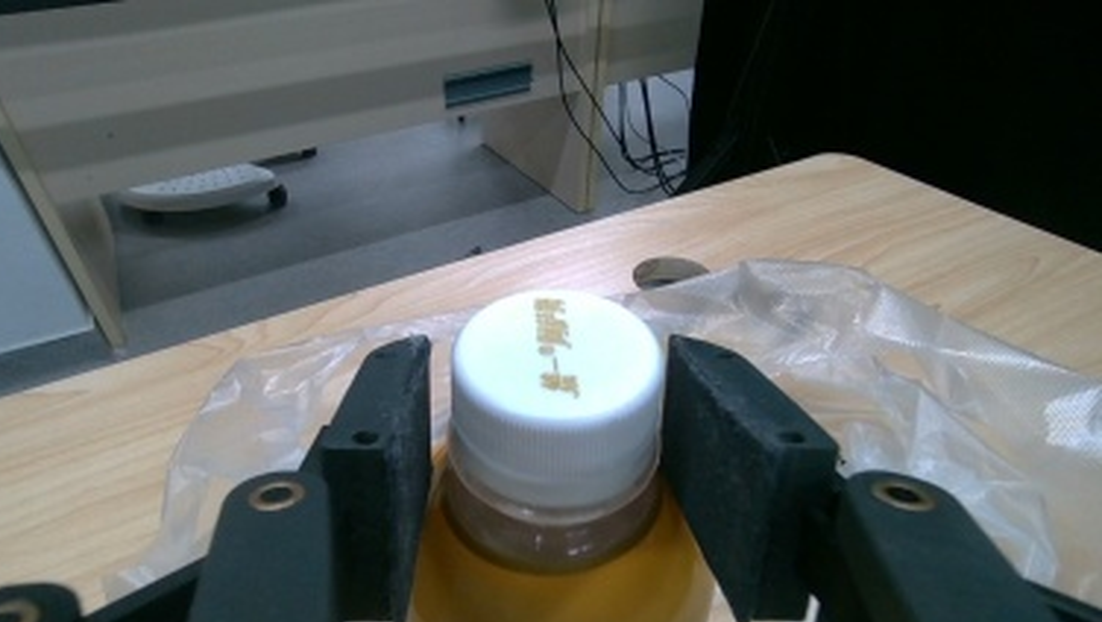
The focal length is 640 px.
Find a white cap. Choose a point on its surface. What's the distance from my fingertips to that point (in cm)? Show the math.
Where the fingertips would meet: pixel (535, 394), depth ~ 11.4 cm
White cap: pixel (555, 377), depth ~ 7.4 cm
Ahead = object depth - fingertip depth = 7.4 - 11.4 = -4.0 cm
Right of the fingertips ~ -0.1 cm
Down from the fingertips ~ -0.5 cm
Total distance = sqrt(ahead**2 + right**2 + down**2) = sqrt((-4.0)**2 + (-0.1)**2 + (-0.5)**2) = 4.0 cm
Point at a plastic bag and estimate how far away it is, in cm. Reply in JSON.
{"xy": [939, 403], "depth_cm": 22.8}
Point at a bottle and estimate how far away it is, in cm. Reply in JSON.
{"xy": [564, 579], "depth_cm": 8.1}
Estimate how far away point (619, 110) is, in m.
1.652
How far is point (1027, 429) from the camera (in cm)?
20.9
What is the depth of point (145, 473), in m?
0.290
